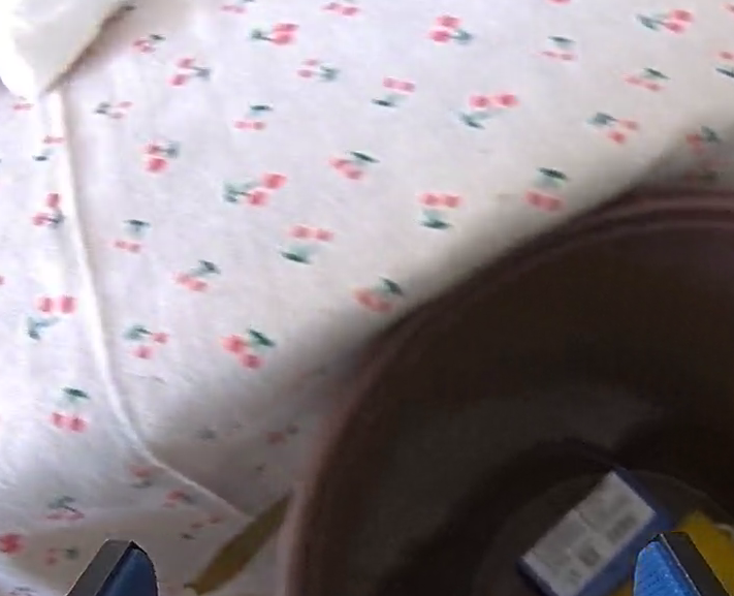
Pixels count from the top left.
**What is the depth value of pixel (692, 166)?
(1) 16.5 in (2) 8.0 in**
(2) 8.0 in

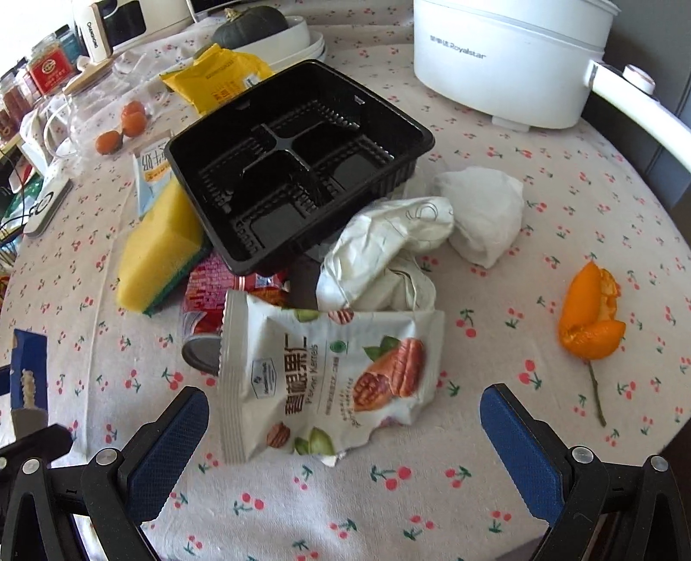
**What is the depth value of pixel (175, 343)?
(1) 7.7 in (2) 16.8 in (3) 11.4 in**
(1) 7.7 in

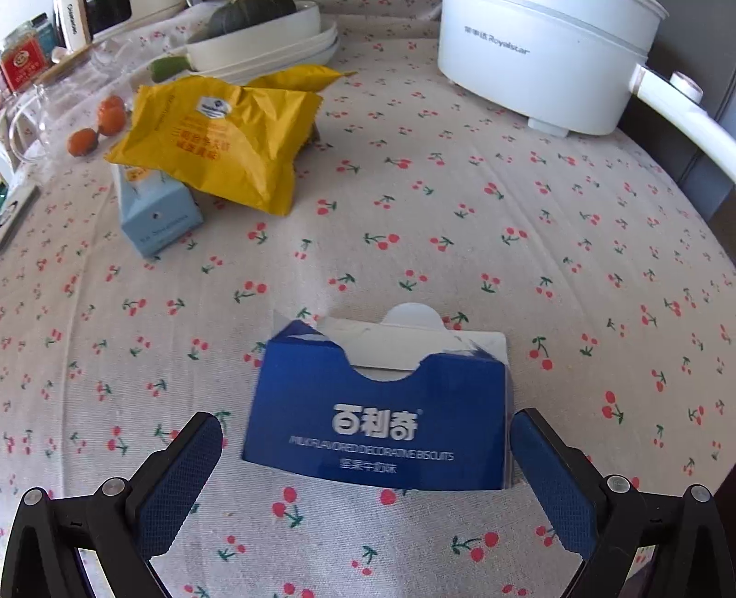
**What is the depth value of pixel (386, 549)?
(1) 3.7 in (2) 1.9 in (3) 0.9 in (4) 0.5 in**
(1) 3.7 in

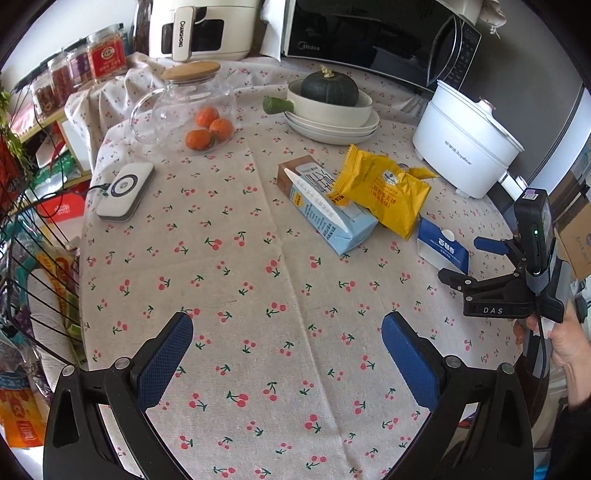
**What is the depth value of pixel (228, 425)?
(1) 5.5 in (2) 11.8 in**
(1) 5.5 in

